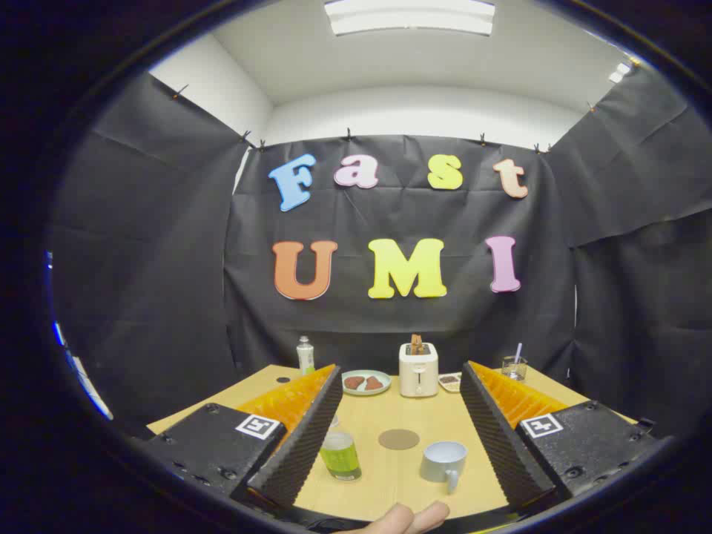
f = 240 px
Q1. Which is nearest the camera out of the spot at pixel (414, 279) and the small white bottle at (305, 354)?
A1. small white bottle at (305, 354)

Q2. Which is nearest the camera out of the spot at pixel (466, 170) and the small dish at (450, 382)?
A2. small dish at (450, 382)

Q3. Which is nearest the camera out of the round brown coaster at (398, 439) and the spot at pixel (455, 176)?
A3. round brown coaster at (398, 439)

